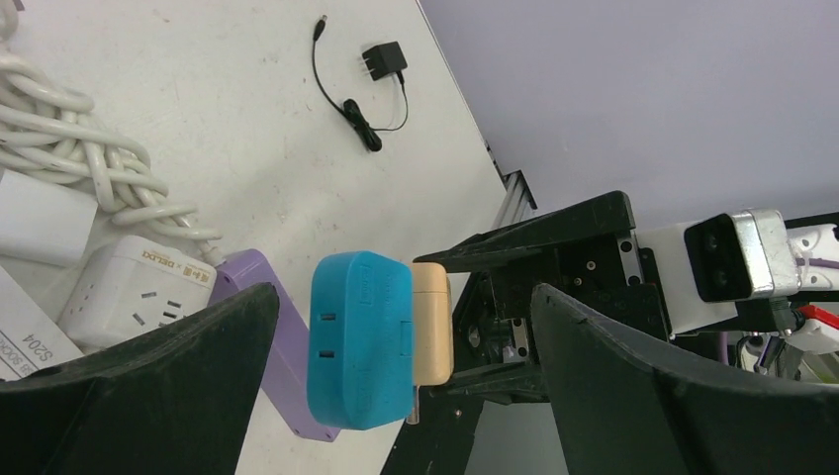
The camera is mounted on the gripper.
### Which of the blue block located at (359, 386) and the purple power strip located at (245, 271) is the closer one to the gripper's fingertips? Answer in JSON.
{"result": "blue block"}

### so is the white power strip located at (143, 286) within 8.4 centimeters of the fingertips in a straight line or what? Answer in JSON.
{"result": false}

